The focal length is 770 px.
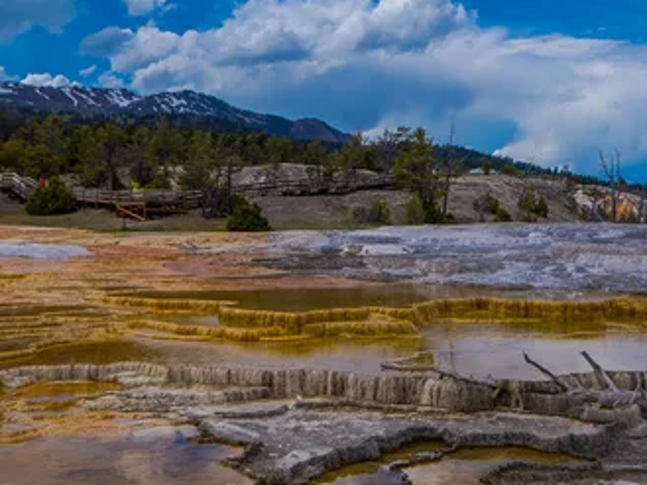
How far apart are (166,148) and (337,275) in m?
56.3

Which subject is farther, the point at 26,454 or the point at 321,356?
the point at 321,356

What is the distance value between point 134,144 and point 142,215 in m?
21.3

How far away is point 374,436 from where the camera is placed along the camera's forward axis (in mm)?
7915

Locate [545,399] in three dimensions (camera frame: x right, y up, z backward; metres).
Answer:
(2.54, -1.80, -9.22)

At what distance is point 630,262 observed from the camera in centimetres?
2393

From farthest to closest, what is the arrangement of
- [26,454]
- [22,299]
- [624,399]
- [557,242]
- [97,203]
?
1. [97,203]
2. [557,242]
3. [22,299]
4. [624,399]
5. [26,454]

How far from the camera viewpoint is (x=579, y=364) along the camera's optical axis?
437 inches

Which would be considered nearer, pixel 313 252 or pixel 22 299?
pixel 22 299

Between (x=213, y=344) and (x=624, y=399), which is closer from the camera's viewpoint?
(x=624, y=399)

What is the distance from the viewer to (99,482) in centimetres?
677

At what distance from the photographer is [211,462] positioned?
7.40 m

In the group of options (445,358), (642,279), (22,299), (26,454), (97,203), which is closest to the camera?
(26,454)

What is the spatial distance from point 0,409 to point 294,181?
176 feet

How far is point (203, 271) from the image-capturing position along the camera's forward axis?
2376 cm

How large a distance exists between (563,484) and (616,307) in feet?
35.2

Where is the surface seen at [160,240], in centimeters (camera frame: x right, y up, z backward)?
(-718, 9, -3366)

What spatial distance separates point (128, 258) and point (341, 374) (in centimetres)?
1829

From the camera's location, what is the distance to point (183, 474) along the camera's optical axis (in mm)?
7076

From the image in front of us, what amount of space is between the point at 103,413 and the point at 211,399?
4.30 ft

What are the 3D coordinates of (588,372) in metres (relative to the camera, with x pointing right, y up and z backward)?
(3.41, -1.66, -10.35)

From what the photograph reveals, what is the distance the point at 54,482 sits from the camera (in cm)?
673

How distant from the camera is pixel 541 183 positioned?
7994cm
